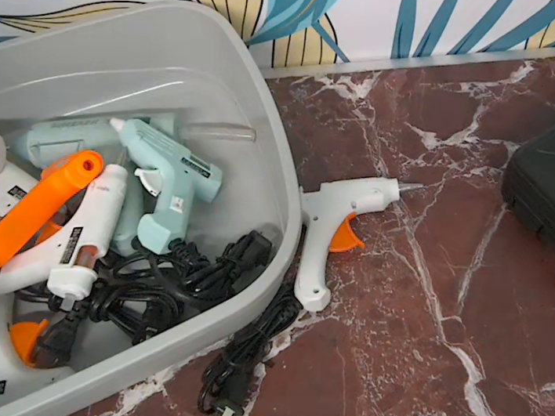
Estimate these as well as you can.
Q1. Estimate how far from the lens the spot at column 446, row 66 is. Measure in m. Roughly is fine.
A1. ~0.56 metres

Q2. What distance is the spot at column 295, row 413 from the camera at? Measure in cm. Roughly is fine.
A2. ~42 centimetres

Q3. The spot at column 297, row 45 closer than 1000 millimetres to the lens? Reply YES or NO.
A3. YES

